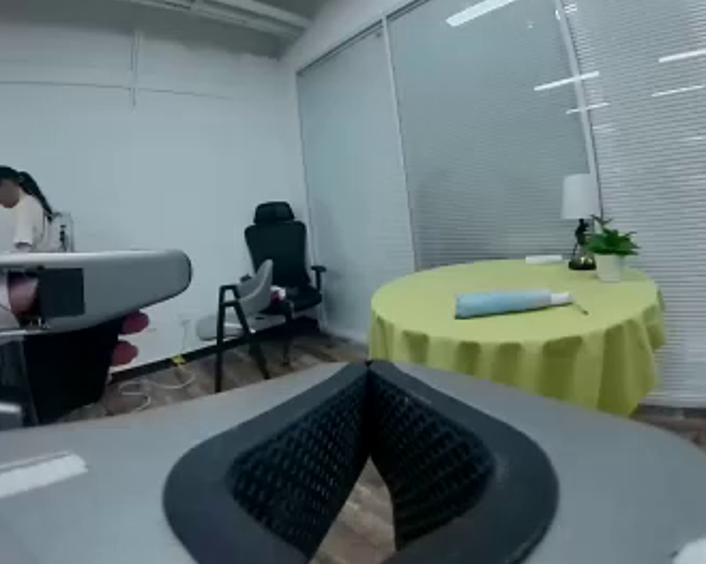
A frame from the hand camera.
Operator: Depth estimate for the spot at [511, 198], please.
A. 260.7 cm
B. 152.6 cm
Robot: B
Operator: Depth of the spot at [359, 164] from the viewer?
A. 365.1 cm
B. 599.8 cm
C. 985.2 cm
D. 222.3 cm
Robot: D
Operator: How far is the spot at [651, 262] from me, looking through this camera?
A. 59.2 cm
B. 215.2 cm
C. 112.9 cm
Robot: C
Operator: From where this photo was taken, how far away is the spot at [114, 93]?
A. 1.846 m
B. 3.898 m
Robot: A
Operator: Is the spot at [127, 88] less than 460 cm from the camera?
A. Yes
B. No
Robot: A
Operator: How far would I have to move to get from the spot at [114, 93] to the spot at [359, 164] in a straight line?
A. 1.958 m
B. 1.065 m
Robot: A
